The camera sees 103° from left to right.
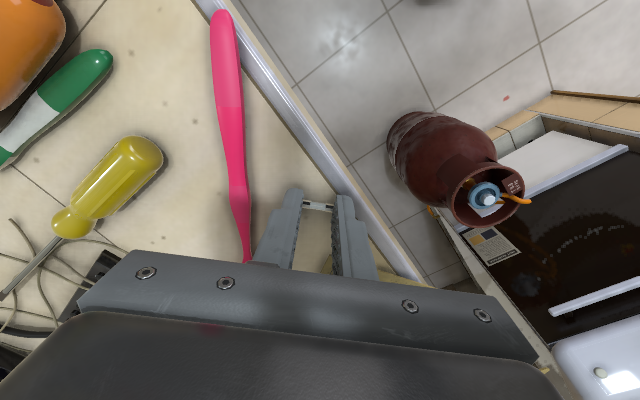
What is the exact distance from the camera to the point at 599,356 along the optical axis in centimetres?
44.5

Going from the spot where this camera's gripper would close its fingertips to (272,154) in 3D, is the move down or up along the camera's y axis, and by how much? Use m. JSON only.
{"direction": "up", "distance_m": 0.031}

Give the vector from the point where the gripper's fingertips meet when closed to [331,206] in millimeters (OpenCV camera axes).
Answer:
(9, 1, -2)

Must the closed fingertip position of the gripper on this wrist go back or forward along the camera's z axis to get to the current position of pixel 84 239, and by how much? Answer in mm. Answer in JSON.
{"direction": "forward", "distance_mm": 25}

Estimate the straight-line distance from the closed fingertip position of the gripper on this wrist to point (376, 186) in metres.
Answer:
1.125

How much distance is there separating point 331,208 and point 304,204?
0.057ft

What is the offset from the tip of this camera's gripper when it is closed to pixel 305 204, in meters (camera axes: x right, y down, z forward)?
(-0.008, -0.001, -0.003)

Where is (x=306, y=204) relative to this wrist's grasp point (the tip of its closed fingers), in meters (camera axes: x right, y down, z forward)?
(-0.007, -0.001, -0.003)

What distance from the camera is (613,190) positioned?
64.3 cm

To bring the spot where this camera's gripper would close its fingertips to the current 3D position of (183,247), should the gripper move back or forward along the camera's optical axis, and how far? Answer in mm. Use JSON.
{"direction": "forward", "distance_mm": 27}

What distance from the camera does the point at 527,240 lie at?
0.678 m

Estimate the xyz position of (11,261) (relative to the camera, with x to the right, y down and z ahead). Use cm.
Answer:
(-24.3, 4.9, 20.1)

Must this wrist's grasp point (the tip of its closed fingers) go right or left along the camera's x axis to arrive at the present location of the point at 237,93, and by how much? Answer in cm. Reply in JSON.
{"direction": "left", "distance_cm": 4.2}

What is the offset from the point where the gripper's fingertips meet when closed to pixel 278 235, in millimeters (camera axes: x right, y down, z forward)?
(-17, 12, -53)

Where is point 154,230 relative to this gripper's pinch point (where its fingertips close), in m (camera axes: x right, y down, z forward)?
(-0.118, 0.019, 0.021)

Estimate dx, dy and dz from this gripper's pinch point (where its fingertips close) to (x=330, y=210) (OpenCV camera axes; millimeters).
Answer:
(8, 3, -2)

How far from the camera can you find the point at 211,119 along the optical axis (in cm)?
14.8

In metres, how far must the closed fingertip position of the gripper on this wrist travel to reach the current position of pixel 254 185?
0.043

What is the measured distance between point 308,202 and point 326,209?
0.012m
